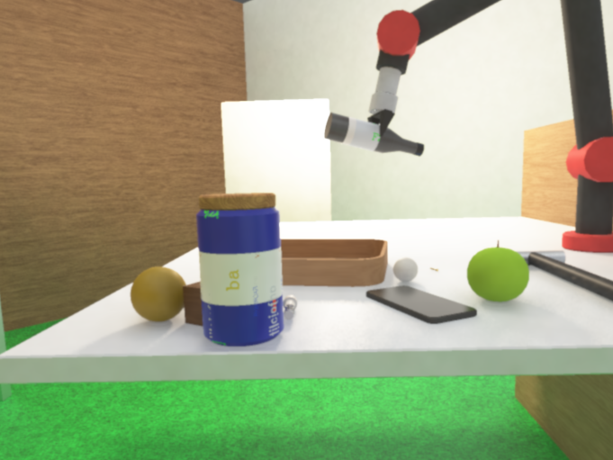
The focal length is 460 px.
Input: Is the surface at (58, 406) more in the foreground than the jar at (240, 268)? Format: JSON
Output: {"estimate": false}
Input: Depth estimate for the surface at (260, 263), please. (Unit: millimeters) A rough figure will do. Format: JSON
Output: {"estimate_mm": 461}
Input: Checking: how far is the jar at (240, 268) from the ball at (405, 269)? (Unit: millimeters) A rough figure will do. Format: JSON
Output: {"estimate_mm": 343}
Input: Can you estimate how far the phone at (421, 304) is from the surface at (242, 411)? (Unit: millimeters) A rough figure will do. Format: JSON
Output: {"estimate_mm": 1464}
